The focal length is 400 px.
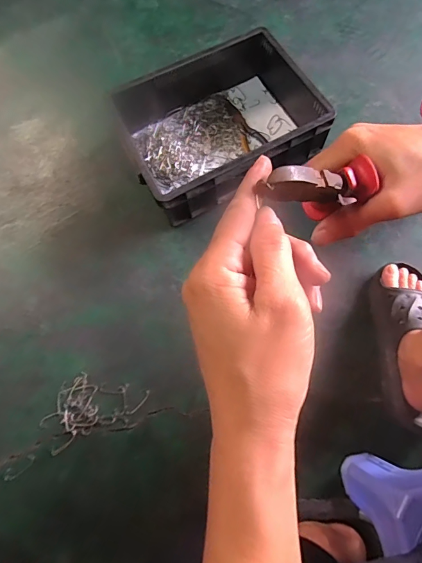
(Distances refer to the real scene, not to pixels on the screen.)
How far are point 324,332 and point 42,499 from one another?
46.5cm

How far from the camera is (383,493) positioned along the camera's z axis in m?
0.480

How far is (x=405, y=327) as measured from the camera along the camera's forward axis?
0.557m

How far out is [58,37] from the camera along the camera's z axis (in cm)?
83.1

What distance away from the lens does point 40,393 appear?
0.658 metres

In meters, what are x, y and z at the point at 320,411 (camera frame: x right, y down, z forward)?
(0.167, 0.189, 0.621)

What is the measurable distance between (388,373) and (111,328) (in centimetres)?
43.1

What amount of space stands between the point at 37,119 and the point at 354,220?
0.764 metres

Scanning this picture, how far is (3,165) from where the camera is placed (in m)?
0.777

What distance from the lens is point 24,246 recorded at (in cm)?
73.0

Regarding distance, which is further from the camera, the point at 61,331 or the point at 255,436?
the point at 61,331

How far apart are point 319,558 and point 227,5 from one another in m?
1.053

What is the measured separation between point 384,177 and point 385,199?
13mm

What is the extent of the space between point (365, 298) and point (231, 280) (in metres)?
0.512

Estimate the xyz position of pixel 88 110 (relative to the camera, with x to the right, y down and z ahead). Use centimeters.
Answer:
(-24.8, -35.0, 78.4)

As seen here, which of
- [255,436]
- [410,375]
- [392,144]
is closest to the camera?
[255,436]

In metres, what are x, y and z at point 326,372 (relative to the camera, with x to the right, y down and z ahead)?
(0.182, 0.137, 0.634)

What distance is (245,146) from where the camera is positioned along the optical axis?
744mm

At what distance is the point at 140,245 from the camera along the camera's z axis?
705 mm

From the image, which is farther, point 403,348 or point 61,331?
point 61,331

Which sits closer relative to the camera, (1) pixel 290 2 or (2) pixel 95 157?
(2) pixel 95 157

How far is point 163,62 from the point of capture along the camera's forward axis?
0.825 meters

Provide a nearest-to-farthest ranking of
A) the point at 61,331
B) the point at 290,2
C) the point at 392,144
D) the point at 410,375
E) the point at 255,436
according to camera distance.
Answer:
the point at 255,436 → the point at 392,144 → the point at 410,375 → the point at 61,331 → the point at 290,2
